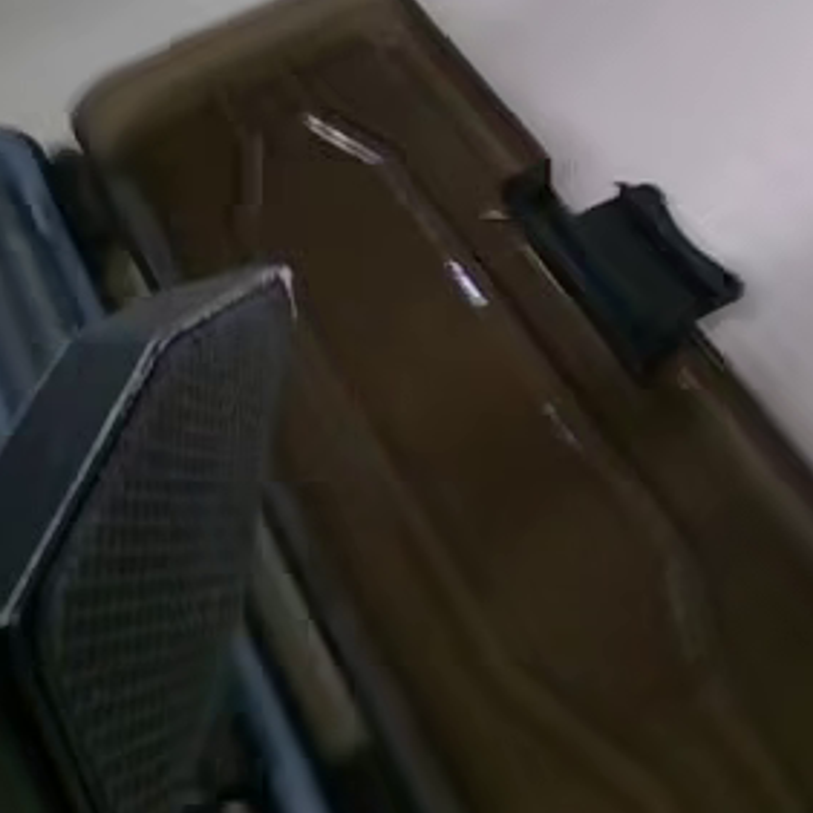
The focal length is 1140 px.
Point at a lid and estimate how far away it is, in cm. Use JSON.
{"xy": [670, 676], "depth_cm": 17.3}
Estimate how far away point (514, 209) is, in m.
0.227
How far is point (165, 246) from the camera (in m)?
0.231
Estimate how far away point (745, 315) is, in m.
0.216
